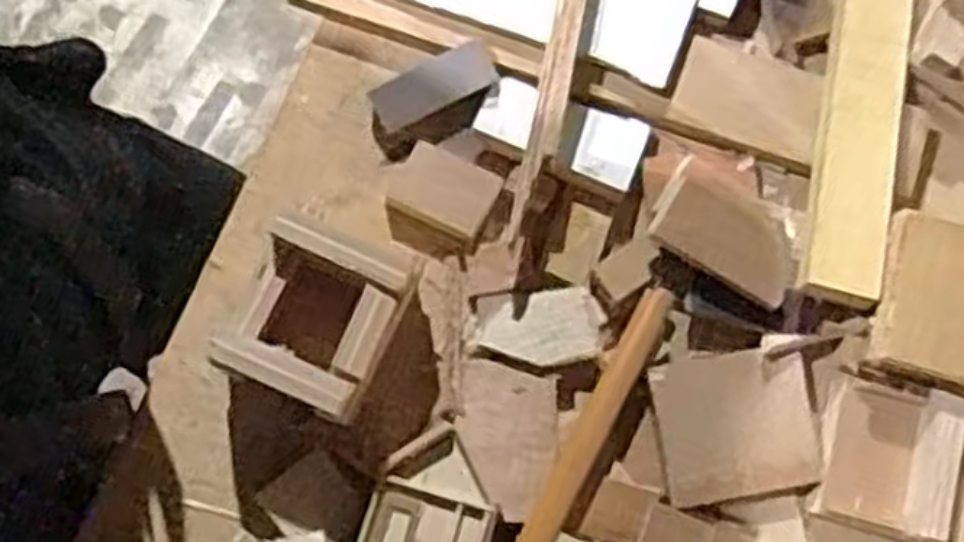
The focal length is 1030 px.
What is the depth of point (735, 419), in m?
0.592
